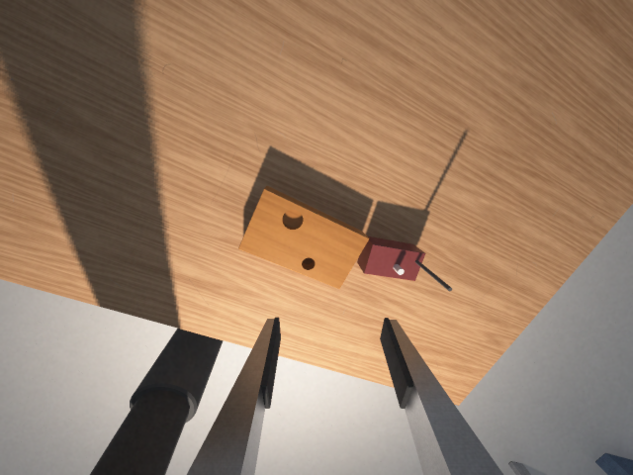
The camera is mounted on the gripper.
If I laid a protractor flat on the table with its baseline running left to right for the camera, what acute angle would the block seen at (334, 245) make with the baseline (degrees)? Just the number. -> 27
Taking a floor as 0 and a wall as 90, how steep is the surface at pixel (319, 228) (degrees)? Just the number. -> 0
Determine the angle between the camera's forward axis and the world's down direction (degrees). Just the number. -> 20
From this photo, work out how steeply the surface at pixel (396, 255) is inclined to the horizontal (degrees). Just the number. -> 0
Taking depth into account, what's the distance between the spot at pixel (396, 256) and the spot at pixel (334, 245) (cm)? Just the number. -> 7
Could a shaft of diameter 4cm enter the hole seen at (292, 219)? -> No.
